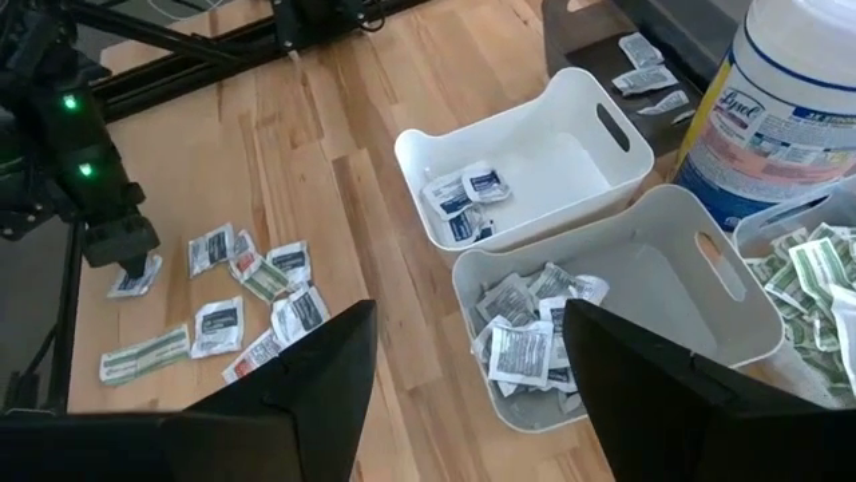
Q: Gripper vs the thin white packet located at column 218, row 339 in the camera picture: move up or move down to point straight at it? Use a full sentence.
A: From the wrist cam's viewpoint, getting the tool on the thin white packet located at column 218, row 339 means going down.
Q: How far away from the fingertips is the white plastic bin located at column 569, row 153, in mm? Use a full sentence.
A: Measured from the fingertips, the white plastic bin located at column 569, row 153 is 381 millimetres away.
Q: How much lateral travel brings the tool tip in line with the thin white packet located at column 218, row 339, in mm? Use a full sentence.
A: To be in line with the thin white packet located at column 218, row 339, the fingertips should slide 223 millimetres to the left.
Q: Robot, how far forward along the gripper's pointing direction is the thin white packet located at column 218, row 339 from your fingertips, in mm? Use a full sentence.
A: The along-axis distance from the fingertips to the thin white packet located at column 218, row 339 works out to 264 millimetres.
